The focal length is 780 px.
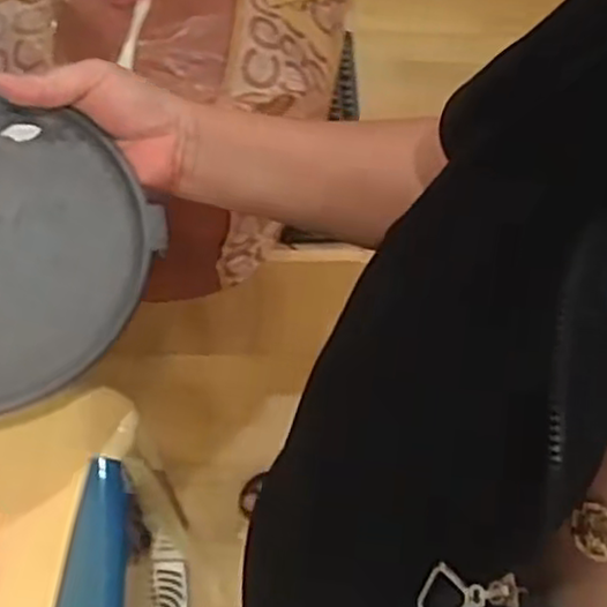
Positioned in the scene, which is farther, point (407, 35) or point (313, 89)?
point (407, 35)

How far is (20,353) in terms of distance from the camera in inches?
15.48

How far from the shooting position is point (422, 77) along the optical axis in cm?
179.8

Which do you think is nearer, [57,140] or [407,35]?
[57,140]

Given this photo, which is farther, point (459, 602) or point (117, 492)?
point (117, 492)

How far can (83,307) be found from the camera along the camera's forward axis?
41.0cm

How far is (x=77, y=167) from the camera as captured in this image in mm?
440

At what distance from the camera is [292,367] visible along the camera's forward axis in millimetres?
1496

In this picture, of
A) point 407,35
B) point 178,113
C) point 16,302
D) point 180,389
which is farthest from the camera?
point 407,35

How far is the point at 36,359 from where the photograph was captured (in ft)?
1.294

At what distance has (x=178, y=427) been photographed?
1.415m

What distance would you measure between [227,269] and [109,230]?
2.236 feet

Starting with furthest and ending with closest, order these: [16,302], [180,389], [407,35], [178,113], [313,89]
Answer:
[407,35] > [180,389] > [313,89] > [178,113] > [16,302]

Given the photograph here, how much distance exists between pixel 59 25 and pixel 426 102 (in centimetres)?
106.9

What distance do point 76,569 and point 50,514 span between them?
3.3cm

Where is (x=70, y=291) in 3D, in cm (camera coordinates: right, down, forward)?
(-12.1, -0.8, 41.3)

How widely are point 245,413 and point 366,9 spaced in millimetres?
1020

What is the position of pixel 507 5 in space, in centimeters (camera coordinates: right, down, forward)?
(52.4, -76.7, 192.3)

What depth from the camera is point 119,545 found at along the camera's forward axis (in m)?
0.467

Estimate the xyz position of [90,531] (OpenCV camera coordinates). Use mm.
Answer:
(-118, 123, 456)

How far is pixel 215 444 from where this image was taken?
142.2 cm

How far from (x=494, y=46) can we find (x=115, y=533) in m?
1.707

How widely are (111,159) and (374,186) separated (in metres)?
0.154
